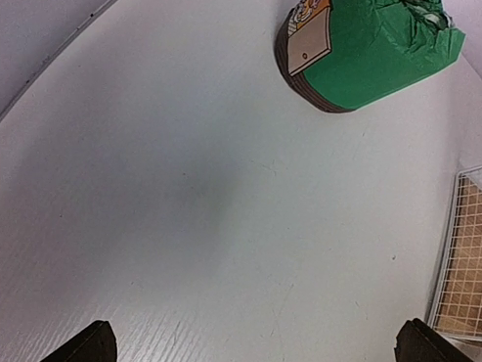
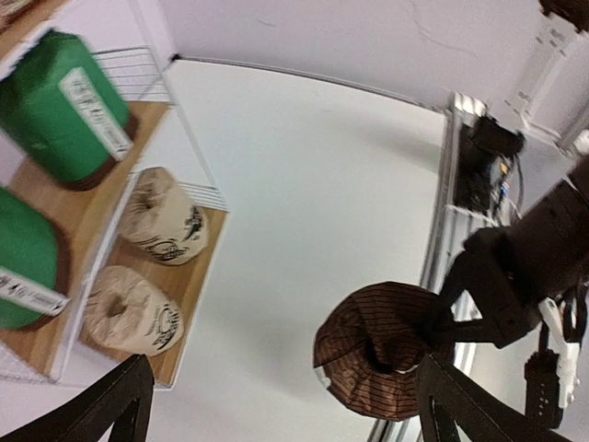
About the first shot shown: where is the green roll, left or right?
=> right
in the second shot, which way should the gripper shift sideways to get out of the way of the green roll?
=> right
